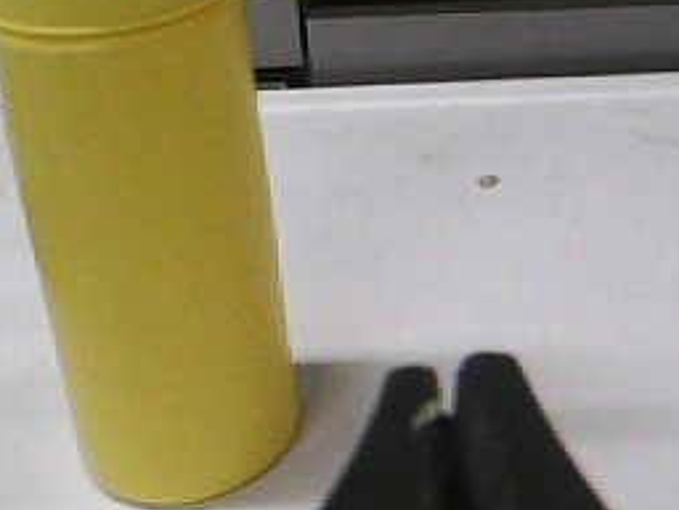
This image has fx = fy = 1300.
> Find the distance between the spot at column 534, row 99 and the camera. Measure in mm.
572
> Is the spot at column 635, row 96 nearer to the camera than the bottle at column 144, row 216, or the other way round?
bottle at column 144, row 216
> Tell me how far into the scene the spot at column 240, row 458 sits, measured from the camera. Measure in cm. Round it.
38
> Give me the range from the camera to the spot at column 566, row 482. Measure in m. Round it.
0.09
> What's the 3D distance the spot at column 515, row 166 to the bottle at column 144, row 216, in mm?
234
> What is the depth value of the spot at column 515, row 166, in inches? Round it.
21
